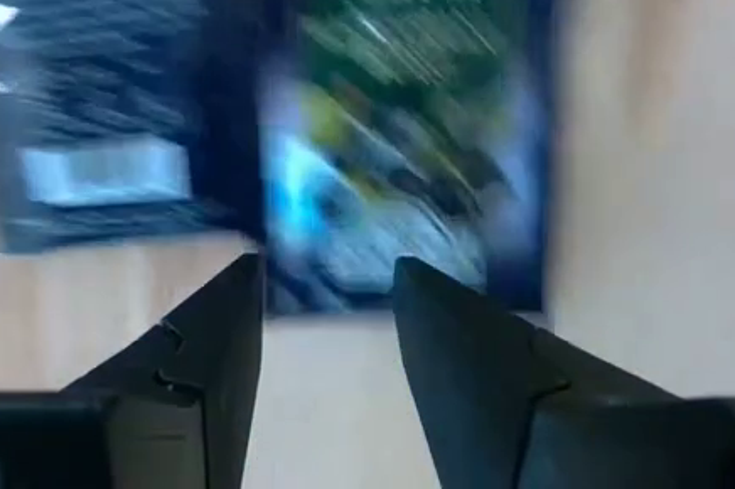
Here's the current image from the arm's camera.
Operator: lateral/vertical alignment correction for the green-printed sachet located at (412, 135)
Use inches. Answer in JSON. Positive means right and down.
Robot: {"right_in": 0.7, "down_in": -1.0}
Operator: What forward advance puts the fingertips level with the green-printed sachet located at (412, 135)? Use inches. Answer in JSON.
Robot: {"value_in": 0.8}
